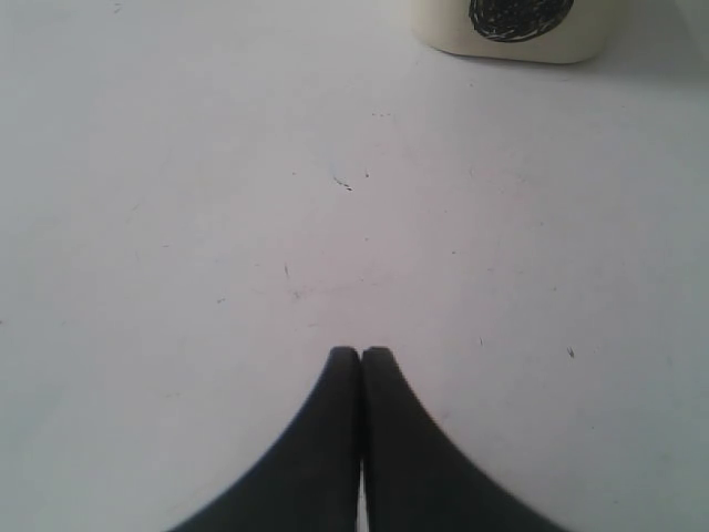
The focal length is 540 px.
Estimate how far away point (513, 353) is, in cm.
24.6
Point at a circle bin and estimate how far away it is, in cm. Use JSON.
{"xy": [525, 30], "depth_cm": 37.9}
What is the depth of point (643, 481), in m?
0.213
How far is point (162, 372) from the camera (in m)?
0.230
